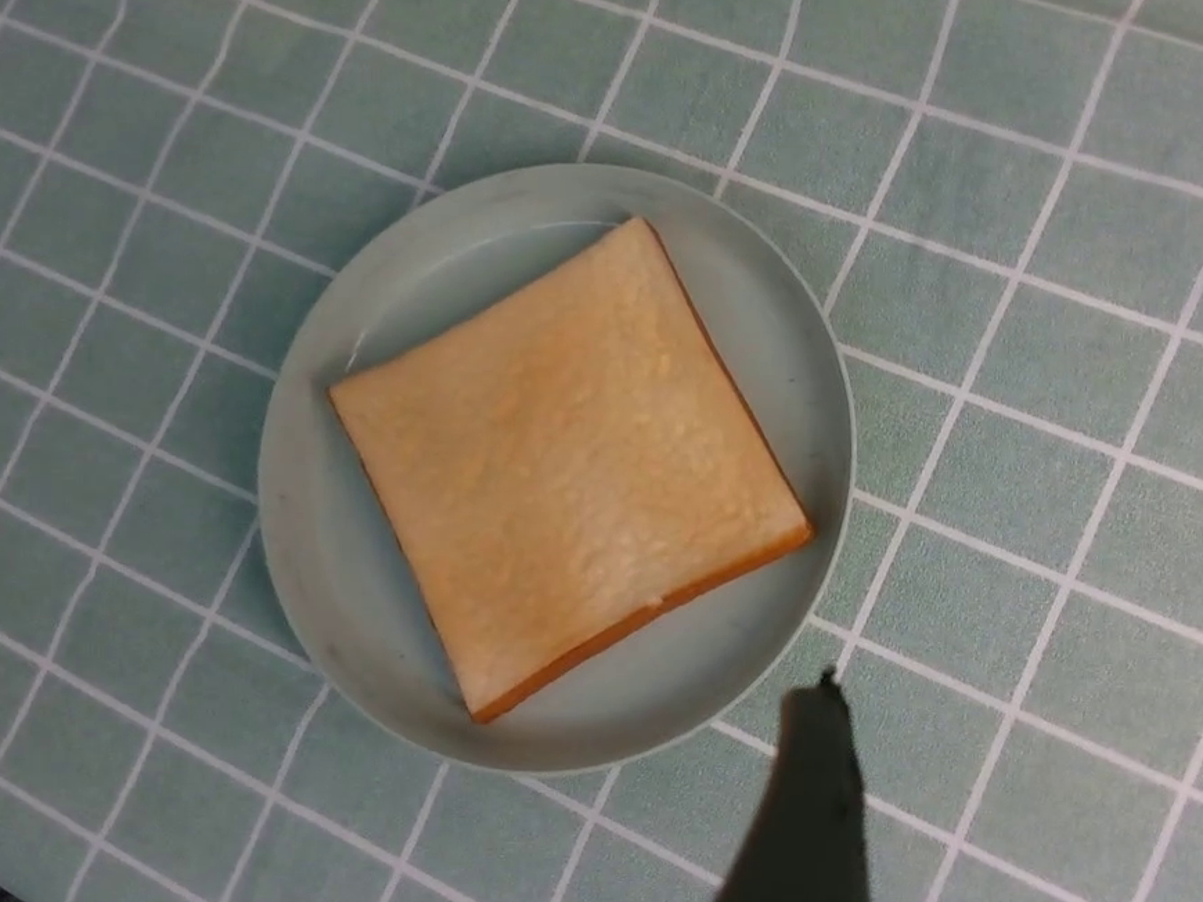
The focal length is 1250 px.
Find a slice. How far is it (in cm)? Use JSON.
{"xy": [566, 457], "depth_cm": 37.7}
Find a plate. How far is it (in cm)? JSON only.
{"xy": [492, 235], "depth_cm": 42.2}
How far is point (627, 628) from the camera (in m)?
0.372
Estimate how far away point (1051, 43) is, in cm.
38.8
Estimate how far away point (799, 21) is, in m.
0.417
